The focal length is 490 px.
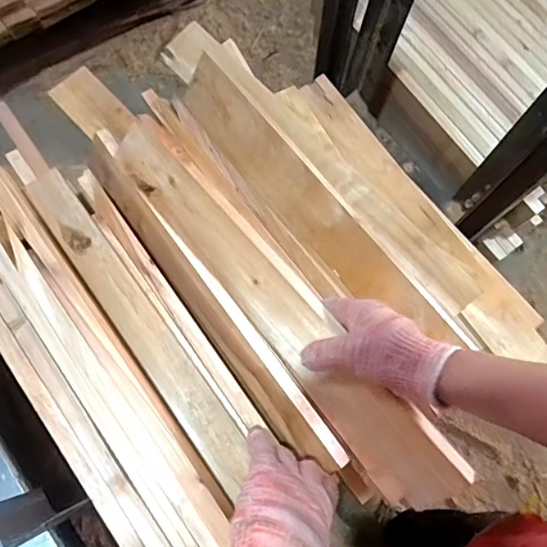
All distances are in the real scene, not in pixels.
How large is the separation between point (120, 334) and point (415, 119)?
603 millimetres

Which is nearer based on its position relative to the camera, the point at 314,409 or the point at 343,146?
the point at 314,409

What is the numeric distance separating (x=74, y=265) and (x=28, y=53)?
1182 mm

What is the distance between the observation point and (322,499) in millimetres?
454

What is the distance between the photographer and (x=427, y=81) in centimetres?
80.8

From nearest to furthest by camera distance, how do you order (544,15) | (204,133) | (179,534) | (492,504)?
1. (179,534)
2. (204,133)
3. (544,15)
4. (492,504)

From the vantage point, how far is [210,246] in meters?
0.534

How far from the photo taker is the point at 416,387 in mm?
425

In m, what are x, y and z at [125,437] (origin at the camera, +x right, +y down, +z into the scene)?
(-0.142, 0.158, 0.469)

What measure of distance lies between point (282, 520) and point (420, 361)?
0.586ft

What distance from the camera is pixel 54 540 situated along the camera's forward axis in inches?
17.63

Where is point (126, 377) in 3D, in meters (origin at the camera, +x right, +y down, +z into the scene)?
(-0.142, 0.101, 0.470)

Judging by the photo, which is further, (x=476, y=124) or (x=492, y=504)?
(x=492, y=504)

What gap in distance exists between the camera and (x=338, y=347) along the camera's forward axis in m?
0.454

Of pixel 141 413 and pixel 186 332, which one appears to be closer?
pixel 141 413

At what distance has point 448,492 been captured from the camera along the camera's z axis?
0.459 meters

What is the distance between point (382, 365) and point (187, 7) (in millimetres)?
1534

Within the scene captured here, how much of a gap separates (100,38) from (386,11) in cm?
117.0

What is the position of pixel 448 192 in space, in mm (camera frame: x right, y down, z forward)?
(313, -146, 873)

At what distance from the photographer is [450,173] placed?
83.5 cm

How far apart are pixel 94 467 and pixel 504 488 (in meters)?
1.102

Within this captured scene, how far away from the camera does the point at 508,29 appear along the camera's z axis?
0.848 meters

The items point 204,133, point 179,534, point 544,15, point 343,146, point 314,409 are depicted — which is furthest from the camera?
point 544,15
